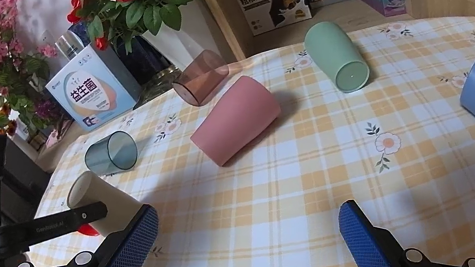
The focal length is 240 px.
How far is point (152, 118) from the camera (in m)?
0.50
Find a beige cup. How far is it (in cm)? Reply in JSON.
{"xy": [88, 189], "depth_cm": 22.6}
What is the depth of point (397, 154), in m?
0.22
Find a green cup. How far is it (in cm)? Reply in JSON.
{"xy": [330, 47], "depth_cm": 30.2}
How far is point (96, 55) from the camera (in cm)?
53.3
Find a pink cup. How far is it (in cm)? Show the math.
Location: (246, 109)
Edge pixels: (204, 152), (266, 89)
Apparent span = √((266 - 204)² + (152 - 89)²) = 88 px
Actual span ≈ 10.4 cm
Distance from the camera = focal length × actual span / apparent span = 240 × 10.4 / 88 = 28.4 cm
